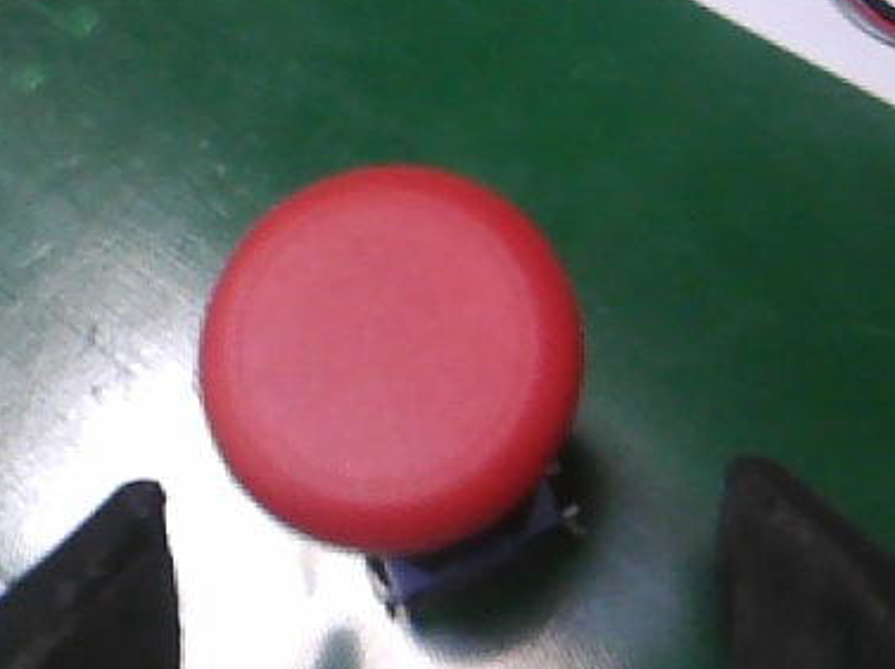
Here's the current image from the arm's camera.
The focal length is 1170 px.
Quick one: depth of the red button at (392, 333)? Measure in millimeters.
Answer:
118 millimeters.
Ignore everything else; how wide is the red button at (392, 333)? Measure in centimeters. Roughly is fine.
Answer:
4 centimeters.
